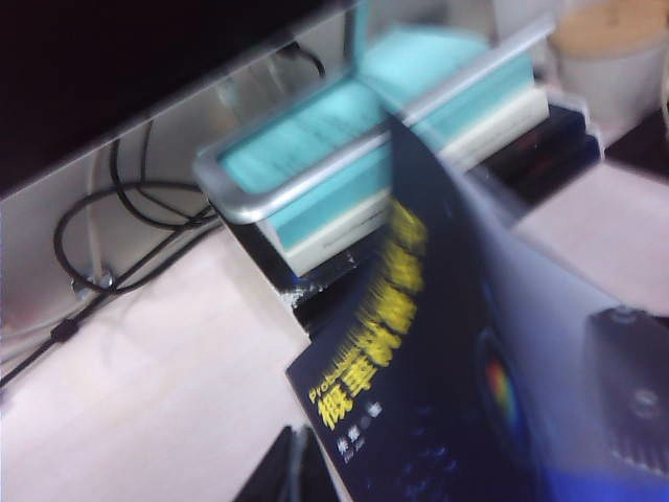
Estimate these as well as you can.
how far should the hand go to the side and up or down to be in front of the pale container at x=610, y=52
Answer:
Right 22.4 centimetres and up 3.3 centimetres.
From the tips of the fingers, how far forward along the approach axis is the pale container at x=610, y=52?
Answer:
35.7 centimetres.
How far is the metal monitor stand bar at x=314, y=179 from my fingertips?
Answer:
26.1 centimetres.
